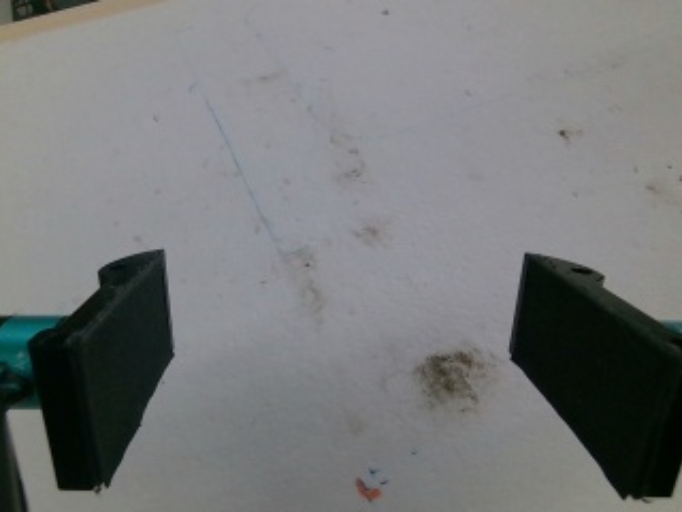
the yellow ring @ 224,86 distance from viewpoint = Not in frame
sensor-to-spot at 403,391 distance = 7.0 inches
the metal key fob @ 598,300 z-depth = Not visible
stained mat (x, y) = 335,214
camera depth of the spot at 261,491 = 6.2 inches
